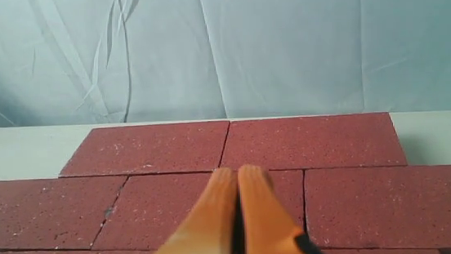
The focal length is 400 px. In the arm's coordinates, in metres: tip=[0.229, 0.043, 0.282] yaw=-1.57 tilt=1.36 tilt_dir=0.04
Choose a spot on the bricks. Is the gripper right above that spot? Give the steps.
Bricks: pixel (308, 144)
Spot straight below the gripper: below the image
Offset right in the image ≈ 0.050 m
Offset up in the image ≈ 0.344 m
Image right, in the arm's axes = (cos(yaw), sin(yaw)) = (cos(-1.57), sin(-1.57)) = (0.001, -1.000)
Image up, in the arm's axes = (-sin(yaw), cos(yaw)) = (1.000, 0.001)
Move = offset right * image right + offset up * image up = 0.050 * (0.001, -1.000) + 0.344 * (1.000, 0.001) = (0.344, -0.050) m
Goal = tip + move = (0.229, 0.043) + (0.344, -0.050) = (0.573, -0.007) m
Length of the move = sqrt(0.344^2 + (-0.050)^2) = 0.348 m
Lined up (within 0.02 m)? 0.348 >= 0.02, so no
